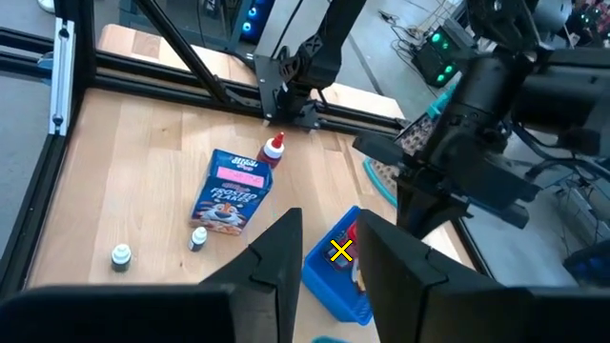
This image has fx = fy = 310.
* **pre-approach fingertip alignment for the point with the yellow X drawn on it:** 0.043 meters right and 0.213 meters down
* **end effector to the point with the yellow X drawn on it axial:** 0.289 meters
